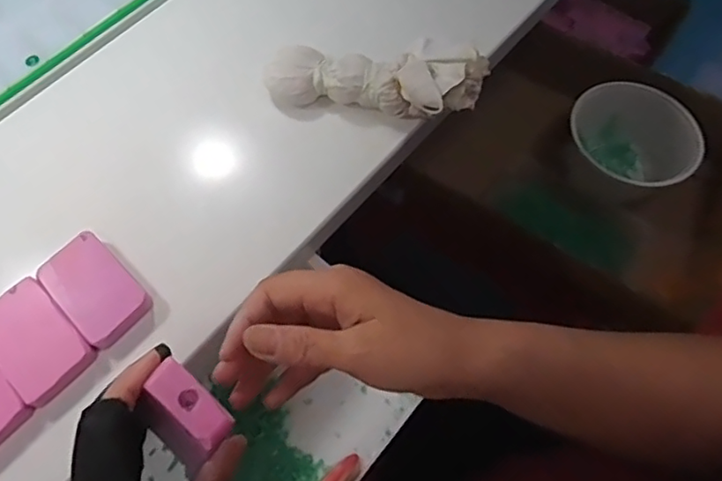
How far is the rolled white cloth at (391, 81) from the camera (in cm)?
44.0
